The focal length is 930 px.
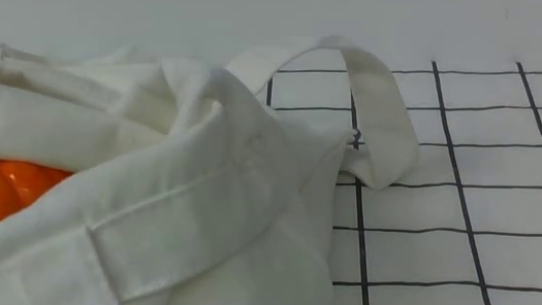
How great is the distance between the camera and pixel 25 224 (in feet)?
0.881

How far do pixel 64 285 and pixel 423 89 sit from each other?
338 millimetres

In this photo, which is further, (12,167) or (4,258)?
(12,167)

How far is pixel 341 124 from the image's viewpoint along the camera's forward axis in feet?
1.709

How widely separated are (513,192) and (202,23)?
0.222m

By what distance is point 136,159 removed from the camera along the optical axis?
0.913 ft

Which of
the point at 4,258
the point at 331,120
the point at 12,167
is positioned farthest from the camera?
the point at 331,120

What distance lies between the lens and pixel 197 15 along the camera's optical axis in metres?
0.582

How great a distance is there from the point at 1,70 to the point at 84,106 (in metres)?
0.043

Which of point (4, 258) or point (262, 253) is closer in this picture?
point (4, 258)

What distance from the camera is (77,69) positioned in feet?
1.409

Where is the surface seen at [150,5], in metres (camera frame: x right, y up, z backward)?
(-0.074, 0.090, -0.580)

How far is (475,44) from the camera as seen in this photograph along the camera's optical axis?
57.8cm

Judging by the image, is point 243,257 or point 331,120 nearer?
point 243,257

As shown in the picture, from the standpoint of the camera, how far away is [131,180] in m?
0.276

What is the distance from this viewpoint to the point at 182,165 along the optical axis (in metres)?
0.282

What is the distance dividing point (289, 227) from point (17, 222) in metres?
0.102

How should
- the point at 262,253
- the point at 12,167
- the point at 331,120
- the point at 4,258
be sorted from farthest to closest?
the point at 331,120, the point at 12,167, the point at 262,253, the point at 4,258

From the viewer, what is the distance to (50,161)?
0.383m

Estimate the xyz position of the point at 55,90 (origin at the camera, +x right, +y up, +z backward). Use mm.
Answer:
(-95, 28, -412)

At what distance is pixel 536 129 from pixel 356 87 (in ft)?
0.403

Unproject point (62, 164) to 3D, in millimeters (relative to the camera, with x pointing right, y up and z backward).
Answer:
(-87, -5, -385)

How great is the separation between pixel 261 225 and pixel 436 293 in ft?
0.390
